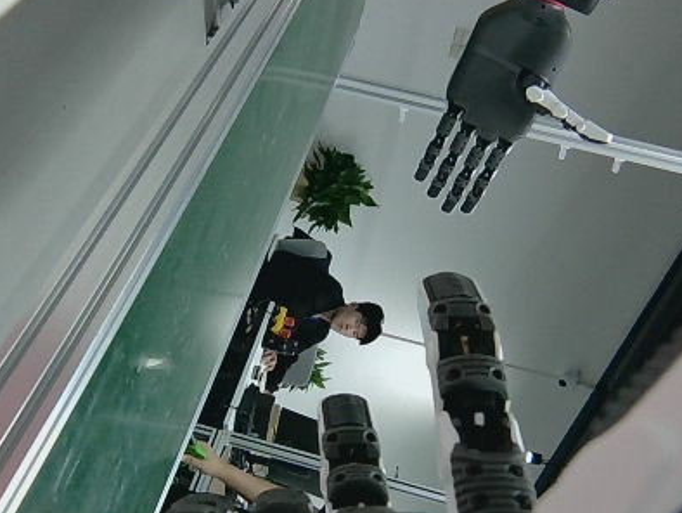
Q: Find the depth of pixel (x=476, y=51). Reply in plain English.
A: 31.2 in, roughly.
Q: What's the distance from my viewpoint to pixel (x=606, y=474)? Reply in plain English.
A: Roughly 2.9 in.
Q: How far away does pixel (x=475, y=479) sit from the point where this was shot? Reply in plain English.
A: Close to 6.9 in.
Q: Which of pixel (x=681, y=454) and pixel (x=511, y=448) is the camera farther from? Reply in plain English.
A: pixel (x=511, y=448)
Q: Quick one: depth of pixel (x=527, y=503)? Reply in plain English.
A: Roughly 6.7 in from the viewpoint.
Q: the depth at pixel (x=456, y=363)? Reply in plain English.
A: 7.9 in.
Q: distance pixel (x=456, y=363) and pixel (x=511, y=448)
Reply in plain English.
A: Roughly 1.1 in in a straight line.
